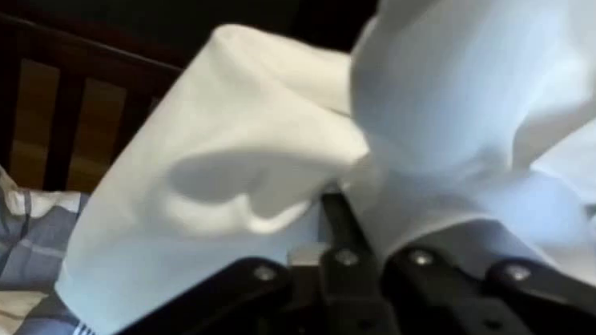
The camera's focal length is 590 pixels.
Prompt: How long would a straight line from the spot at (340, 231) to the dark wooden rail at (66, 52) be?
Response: Straight line: 75 centimeters.

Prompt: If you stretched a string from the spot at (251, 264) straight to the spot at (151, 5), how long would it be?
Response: I get 211 centimeters.

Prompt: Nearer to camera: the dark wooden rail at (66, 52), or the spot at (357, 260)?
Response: The closer one is the spot at (357, 260).

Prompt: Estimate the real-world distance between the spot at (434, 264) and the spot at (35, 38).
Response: About 78 centimeters.

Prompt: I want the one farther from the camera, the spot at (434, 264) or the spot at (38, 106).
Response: That's the spot at (38, 106).

